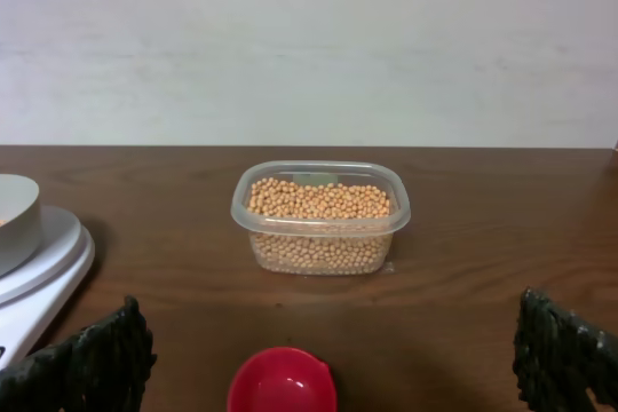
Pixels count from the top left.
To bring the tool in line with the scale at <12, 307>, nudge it left.
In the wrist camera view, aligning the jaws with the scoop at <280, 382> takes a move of 2.9cm to the left and 13.4cm down.
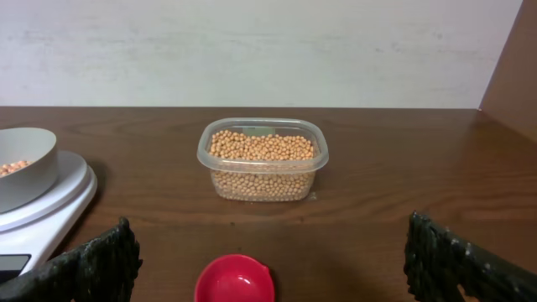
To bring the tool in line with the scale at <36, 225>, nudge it left.
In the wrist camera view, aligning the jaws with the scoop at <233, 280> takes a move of 2.9cm to the left and 13.3cm down.
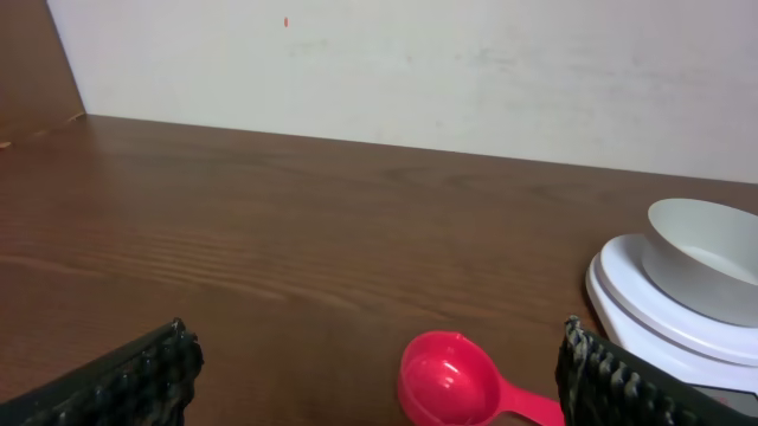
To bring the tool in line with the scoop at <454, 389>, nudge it right.
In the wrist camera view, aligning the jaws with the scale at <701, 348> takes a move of 22.1cm to the right and 12.7cm down.
